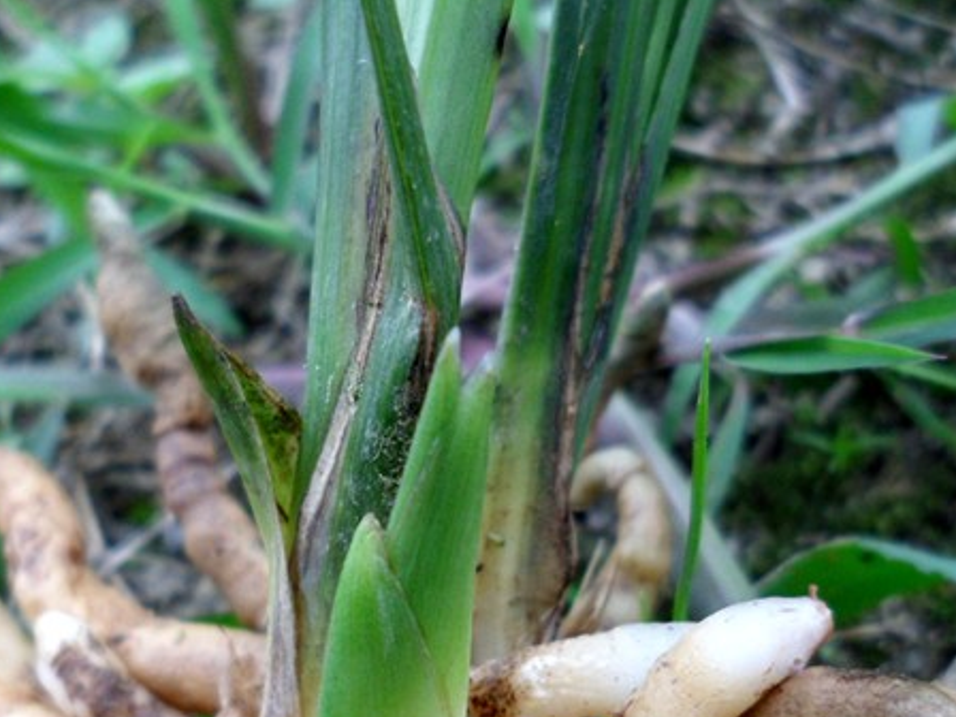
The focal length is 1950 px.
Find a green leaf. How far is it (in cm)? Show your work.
Location: (444, 515)
Edges: (444, 694), (453, 336)
Span in pixels = √((453 - 444)² + (694 - 336)²) = 358 px
Physical span ≈ 1.9 cm
Distance from the camera = focal length · physical span / span in pixels = 1950 · 1.9 / 358 = 10.3 cm
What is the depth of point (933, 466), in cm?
15.7
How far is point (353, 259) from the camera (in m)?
0.115
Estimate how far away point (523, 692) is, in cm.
11.5
